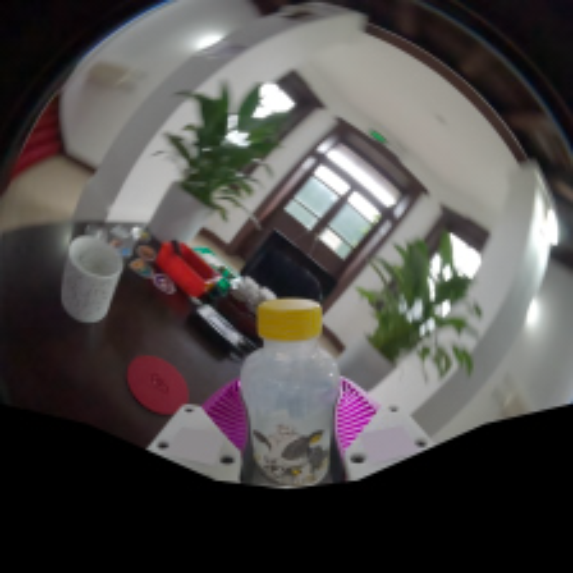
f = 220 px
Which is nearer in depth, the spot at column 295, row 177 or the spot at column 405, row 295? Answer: That would be the spot at column 405, row 295.
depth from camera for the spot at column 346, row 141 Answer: The spot at column 346, row 141 sits about 3.19 m away.
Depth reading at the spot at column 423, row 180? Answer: Somewhere near 2.82 m.
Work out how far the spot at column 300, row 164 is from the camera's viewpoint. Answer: About 3.04 m.
